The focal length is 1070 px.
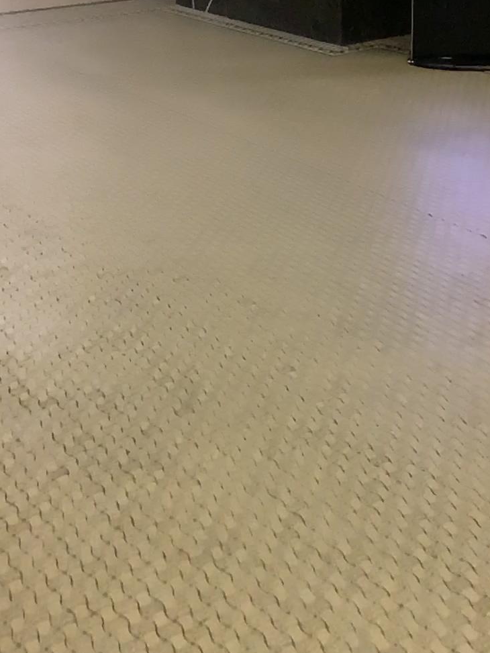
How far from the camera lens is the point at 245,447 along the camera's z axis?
274 cm

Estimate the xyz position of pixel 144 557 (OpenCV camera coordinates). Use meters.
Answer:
(-0.22, 0.51, 2.35)

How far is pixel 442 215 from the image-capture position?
4223 mm

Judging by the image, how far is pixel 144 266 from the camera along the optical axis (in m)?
3.88

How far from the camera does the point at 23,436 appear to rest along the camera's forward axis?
2.85 metres

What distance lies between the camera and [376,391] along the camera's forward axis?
297cm

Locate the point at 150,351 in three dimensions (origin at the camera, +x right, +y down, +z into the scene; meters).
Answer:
(-0.29, 0.08, 3.27)

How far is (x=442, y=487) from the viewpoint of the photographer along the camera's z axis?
253 centimetres

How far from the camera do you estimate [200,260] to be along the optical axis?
12.8 feet

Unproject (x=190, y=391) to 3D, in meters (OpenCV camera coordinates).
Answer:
(-0.15, 0.18, 3.02)

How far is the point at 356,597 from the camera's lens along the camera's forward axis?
7.17 ft

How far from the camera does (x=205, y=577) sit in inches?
89.6
